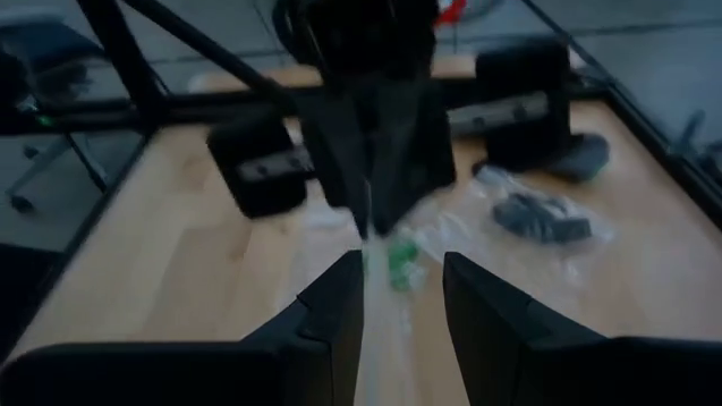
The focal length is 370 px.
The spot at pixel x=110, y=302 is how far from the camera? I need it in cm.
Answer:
approx. 37.9 cm
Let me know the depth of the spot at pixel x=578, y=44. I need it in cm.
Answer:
approx. 234.8 cm
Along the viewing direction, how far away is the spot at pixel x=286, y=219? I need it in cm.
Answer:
approx. 44.1 cm
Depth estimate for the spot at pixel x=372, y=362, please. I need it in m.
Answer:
approx. 0.318 m
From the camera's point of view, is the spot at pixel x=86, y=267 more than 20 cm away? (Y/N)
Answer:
Y
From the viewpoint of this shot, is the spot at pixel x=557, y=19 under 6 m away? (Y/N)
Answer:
Y
